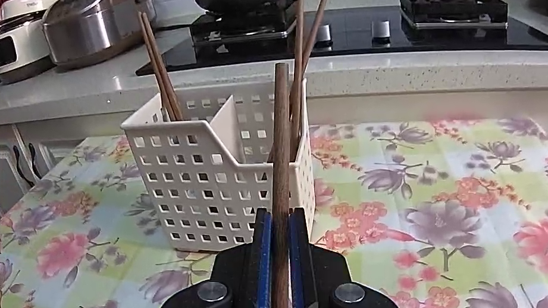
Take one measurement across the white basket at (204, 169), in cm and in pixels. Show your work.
Actual size ≈ 16.0 cm
Edge pixels: (196, 87), (207, 250)
Size in pixels = √((207 − 196)² + (250 − 87)²) = 163 px
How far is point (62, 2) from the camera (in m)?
0.796
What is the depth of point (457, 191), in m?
0.380
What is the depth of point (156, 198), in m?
0.325
